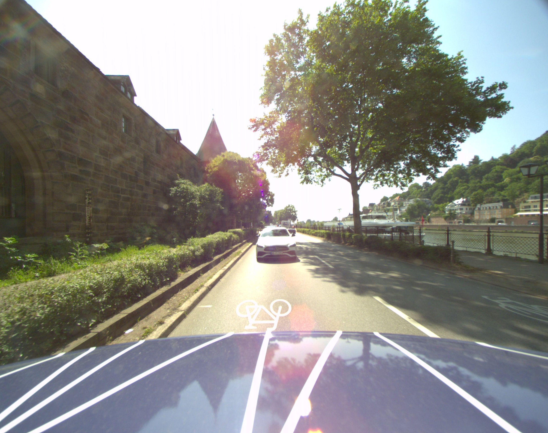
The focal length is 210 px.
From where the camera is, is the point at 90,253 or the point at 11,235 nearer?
the point at 11,235

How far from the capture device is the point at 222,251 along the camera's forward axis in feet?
31.6

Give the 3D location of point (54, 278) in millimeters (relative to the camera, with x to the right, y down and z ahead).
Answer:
(-6034, 1716, 5550)

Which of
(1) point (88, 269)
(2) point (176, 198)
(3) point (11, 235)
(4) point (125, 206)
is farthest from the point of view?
(2) point (176, 198)

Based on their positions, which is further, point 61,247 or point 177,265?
point 61,247

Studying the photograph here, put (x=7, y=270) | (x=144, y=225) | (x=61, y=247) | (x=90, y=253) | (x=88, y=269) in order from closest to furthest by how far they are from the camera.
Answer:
(x=7, y=270), (x=88, y=269), (x=61, y=247), (x=90, y=253), (x=144, y=225)

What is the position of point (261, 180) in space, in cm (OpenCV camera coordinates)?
(-159, -456, 2726)

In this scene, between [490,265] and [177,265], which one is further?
[490,265]

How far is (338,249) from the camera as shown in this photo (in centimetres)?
1422

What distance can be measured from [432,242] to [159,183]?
64.8 feet

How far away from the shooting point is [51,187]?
317 inches

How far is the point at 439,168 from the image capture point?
750 inches

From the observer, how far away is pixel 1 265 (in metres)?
6.27

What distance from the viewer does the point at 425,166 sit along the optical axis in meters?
19.3

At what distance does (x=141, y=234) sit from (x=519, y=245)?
19581mm

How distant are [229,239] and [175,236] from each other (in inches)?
224

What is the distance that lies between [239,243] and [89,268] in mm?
8398

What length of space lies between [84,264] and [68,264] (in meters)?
1.30

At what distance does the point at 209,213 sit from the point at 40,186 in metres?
10.7

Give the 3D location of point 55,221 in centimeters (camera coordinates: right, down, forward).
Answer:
(-868, 18, 812)

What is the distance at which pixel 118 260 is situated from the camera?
8254 millimetres

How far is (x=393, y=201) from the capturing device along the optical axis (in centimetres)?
4137

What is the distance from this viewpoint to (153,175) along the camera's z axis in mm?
15638
